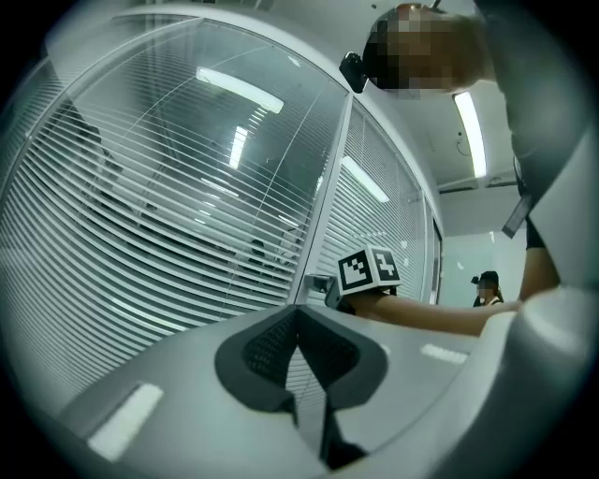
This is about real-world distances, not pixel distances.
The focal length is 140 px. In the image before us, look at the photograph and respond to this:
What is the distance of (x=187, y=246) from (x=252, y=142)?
0.316 meters

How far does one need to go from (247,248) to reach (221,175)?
188 millimetres

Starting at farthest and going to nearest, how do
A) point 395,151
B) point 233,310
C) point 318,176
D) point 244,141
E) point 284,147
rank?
point 395,151
point 318,176
point 284,147
point 244,141
point 233,310

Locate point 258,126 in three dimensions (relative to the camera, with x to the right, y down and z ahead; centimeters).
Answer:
(-12.3, -33.6, 35.1)

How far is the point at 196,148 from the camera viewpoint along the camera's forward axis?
0.263m

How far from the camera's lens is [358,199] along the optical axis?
1.784ft

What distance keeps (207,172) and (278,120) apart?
0.300m

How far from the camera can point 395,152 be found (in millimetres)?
861

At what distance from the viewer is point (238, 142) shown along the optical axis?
0.319 metres

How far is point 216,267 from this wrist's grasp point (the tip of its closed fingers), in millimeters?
253

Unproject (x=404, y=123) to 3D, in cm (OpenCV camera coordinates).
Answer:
(122.0, -133.4, 114.0)

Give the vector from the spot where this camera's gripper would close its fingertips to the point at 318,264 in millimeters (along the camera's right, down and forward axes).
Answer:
(49, 25, 308)

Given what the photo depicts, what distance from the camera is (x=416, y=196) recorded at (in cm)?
97.5

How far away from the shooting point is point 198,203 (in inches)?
10.52

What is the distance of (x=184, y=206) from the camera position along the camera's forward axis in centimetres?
24.9

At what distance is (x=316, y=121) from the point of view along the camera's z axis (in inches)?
18.76

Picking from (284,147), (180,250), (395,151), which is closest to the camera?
(180,250)

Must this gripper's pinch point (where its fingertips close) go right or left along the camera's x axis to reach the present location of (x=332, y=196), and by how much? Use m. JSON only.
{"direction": "right", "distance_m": 0.098}

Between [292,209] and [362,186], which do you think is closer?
[292,209]

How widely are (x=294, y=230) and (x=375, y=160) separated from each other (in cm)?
66.4

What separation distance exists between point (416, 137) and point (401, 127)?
589 mm

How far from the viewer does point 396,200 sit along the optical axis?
0.738 metres

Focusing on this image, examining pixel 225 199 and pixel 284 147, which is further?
pixel 284 147

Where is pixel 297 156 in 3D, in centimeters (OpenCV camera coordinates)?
(-0.8, -26.1, 41.2)

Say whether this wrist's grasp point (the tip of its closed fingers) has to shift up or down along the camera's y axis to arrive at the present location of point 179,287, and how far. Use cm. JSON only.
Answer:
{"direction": "down", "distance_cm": 4.8}

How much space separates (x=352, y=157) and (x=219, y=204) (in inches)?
22.51

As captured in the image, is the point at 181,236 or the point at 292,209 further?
the point at 292,209
